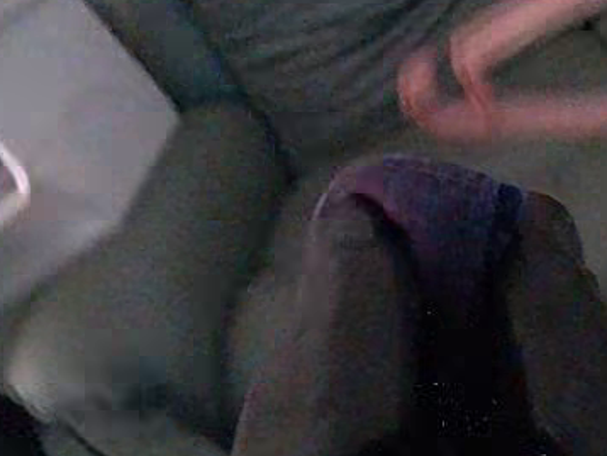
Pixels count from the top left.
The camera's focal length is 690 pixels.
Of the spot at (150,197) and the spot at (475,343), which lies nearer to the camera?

spot at (475,343)

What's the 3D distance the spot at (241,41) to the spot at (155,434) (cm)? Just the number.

53.8

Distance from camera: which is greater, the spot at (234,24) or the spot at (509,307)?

spot at (234,24)

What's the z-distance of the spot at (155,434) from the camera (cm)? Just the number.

70.1

